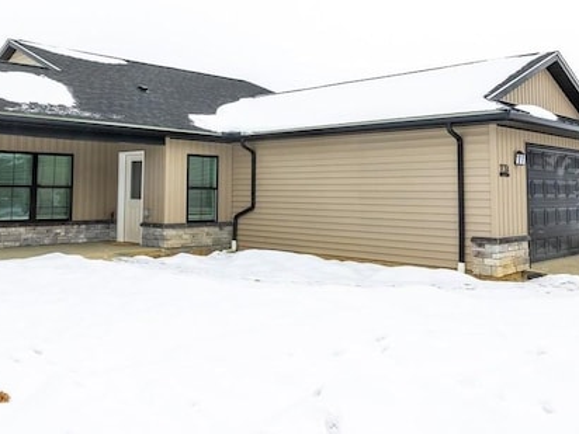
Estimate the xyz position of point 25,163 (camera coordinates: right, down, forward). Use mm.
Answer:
(-5524, -1121, 10558)

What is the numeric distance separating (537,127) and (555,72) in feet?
8.03

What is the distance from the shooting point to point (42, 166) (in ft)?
35.4

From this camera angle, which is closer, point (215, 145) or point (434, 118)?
point (434, 118)

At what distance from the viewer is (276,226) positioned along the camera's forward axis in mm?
10784

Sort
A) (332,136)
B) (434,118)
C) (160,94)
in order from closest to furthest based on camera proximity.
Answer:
(434,118) → (332,136) → (160,94)

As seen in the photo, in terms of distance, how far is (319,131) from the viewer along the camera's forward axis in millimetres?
9643

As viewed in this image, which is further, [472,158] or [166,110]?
[166,110]

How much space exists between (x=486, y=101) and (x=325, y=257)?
3.79 meters

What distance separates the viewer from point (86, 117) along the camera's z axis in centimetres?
891

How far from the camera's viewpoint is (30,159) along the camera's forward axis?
34.8 ft

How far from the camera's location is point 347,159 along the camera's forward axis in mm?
9699

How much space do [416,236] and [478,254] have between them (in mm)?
1059

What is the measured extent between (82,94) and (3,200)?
8.88 feet

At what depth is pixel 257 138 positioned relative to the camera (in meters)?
10.7

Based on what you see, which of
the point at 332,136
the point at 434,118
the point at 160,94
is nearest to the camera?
the point at 434,118

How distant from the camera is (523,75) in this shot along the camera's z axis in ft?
30.3

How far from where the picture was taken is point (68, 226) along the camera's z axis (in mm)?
11159

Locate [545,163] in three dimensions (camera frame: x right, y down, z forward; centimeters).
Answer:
(463, -97, 987)

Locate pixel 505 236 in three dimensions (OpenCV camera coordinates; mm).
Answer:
(3259, 298, 8216)

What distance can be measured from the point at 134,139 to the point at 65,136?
1.32m

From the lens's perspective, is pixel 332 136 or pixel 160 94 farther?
pixel 160 94

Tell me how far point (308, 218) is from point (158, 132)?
3370 millimetres
